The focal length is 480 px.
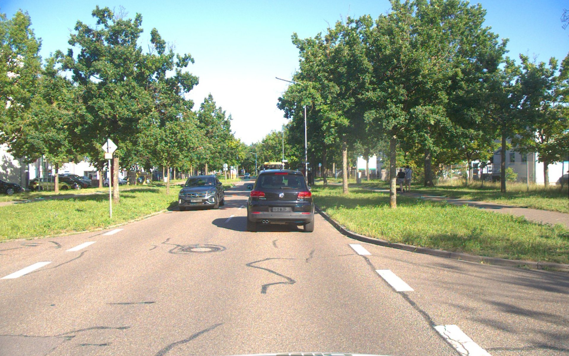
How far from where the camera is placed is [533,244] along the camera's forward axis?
9.35 m

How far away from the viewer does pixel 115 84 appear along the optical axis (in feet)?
77.8

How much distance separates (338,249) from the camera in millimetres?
10074

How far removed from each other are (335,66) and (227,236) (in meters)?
7.57

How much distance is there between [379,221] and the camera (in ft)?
44.8

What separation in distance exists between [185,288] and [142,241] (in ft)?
18.2

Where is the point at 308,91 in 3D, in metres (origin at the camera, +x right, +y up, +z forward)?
(1.12, 4.59, 27.60)

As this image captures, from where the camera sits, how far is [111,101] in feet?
72.5

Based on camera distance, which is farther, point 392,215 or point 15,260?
point 392,215

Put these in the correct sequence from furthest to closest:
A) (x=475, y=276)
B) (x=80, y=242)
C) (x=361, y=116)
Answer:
(x=361, y=116), (x=80, y=242), (x=475, y=276)

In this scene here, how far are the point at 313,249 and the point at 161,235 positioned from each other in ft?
15.4

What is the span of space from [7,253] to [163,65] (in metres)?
15.3

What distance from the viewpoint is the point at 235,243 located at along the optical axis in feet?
35.4

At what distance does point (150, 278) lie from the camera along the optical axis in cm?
720

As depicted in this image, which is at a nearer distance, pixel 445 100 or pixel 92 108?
pixel 445 100

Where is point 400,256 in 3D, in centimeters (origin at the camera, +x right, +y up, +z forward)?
(215, -150, 924)

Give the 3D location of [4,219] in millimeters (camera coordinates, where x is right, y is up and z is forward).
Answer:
(-10353, -1555, 17415)

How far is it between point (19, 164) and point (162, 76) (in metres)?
31.0

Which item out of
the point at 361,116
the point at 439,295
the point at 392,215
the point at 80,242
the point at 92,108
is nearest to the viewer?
the point at 439,295

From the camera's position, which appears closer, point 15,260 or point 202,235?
point 15,260

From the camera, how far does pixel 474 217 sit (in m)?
13.4

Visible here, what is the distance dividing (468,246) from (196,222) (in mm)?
9347

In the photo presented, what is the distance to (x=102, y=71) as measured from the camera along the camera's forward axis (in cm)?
2143
